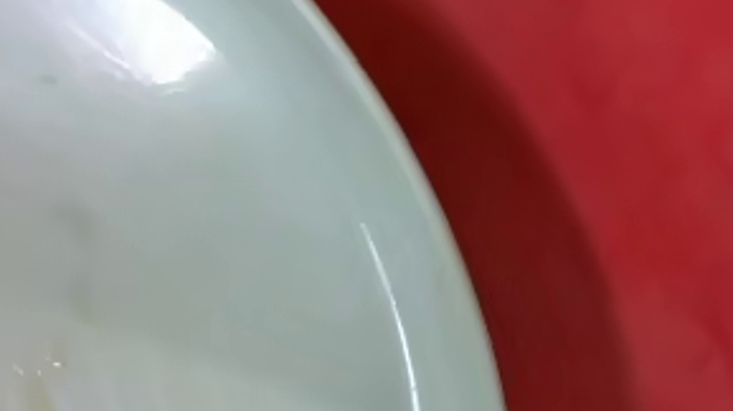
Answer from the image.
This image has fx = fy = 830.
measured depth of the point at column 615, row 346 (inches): 4.1
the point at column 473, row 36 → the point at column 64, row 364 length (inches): 2.7
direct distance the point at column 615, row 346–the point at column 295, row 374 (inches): 1.6
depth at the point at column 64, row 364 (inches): 4.7
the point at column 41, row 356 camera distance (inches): 4.7
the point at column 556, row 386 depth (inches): 4.2
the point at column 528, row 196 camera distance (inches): 4.0
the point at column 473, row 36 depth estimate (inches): 4.0
